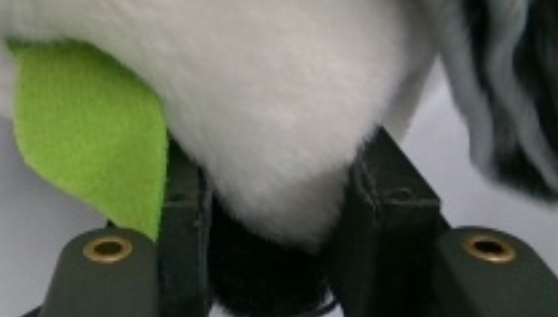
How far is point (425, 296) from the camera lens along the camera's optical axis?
0.08m

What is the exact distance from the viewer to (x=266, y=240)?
9.6 centimetres

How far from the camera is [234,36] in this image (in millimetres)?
91

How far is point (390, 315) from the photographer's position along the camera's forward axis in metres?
0.08

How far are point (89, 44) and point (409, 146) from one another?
14.7 centimetres

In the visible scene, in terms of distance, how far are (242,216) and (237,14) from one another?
3.4cm

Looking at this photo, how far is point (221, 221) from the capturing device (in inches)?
3.89

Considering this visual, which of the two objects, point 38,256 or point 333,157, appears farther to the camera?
point 38,256

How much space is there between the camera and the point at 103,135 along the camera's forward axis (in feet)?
0.28

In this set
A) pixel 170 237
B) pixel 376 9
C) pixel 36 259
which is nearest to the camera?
pixel 170 237

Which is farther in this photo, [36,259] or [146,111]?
[36,259]

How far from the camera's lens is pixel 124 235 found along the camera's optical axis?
74 millimetres

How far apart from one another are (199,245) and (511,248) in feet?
0.12

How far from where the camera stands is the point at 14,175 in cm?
14.0

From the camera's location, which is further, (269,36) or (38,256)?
(38,256)

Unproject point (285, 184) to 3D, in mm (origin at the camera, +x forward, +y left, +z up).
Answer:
(95, -1, -4)

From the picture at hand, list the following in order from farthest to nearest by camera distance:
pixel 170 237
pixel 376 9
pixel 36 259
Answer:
pixel 36 259
pixel 376 9
pixel 170 237

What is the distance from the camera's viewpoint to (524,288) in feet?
0.22

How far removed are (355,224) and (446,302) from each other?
18mm

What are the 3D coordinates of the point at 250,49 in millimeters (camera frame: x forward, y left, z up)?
(93, 5, 17)

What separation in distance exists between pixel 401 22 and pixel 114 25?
0.05 m

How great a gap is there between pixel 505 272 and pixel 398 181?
0.02m

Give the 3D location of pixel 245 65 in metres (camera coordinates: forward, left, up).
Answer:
(0.094, 0.006, 0.015)
